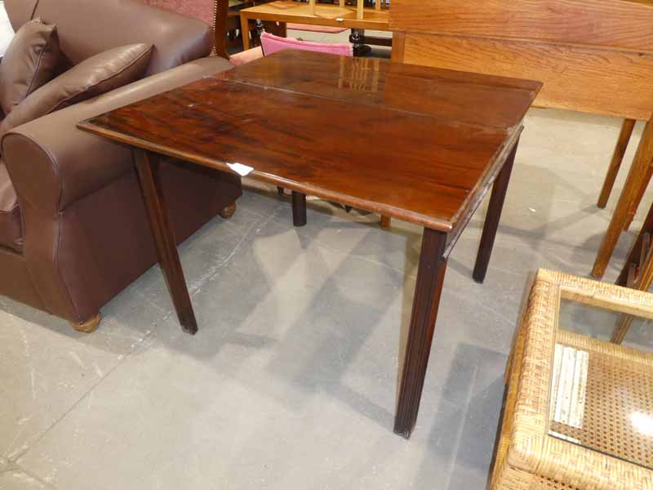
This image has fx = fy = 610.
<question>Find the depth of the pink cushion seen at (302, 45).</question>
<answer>258 cm or so.</answer>
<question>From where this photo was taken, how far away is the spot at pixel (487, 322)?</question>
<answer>Maybe 222 cm.</answer>
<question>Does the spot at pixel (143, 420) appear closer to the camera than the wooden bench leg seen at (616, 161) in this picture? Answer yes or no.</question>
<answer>Yes</answer>
